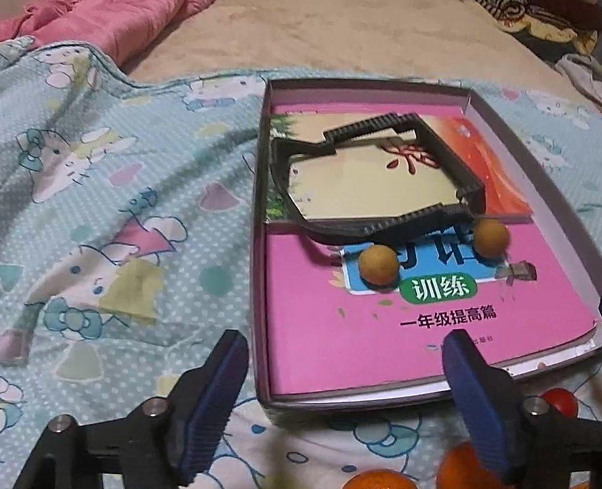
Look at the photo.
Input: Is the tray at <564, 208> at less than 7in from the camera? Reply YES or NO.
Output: NO.
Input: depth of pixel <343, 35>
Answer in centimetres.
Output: 53.0cm.
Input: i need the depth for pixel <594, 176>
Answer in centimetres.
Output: 28.7cm.
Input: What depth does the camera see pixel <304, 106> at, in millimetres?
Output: 336mm.
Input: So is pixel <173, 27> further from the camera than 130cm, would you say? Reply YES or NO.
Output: NO.
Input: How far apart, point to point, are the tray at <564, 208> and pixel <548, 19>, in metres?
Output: 1.563m.
